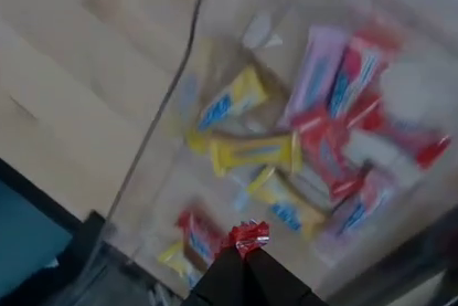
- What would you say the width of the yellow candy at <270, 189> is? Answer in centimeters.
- Approximately 2.2 centimeters.
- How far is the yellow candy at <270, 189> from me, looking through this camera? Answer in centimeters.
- About 25.8 centimeters from the camera.
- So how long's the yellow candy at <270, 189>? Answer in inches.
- It measures roughly 2.4 inches.
